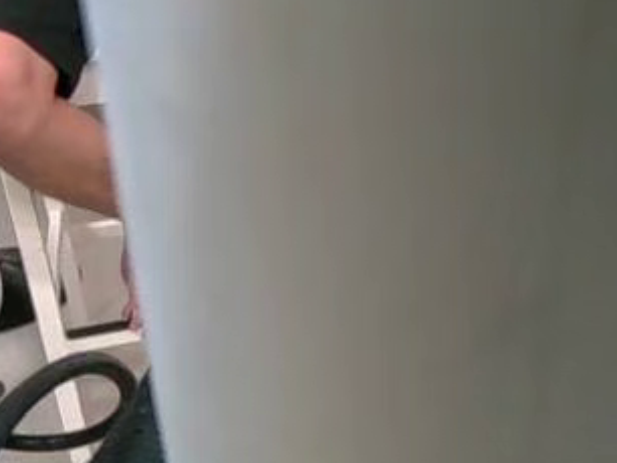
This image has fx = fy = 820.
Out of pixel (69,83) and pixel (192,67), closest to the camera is pixel (192,67).
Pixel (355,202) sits 4.4 cm from the camera.
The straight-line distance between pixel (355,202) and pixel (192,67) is 1.2 cm.
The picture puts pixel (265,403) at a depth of 5.2 cm.
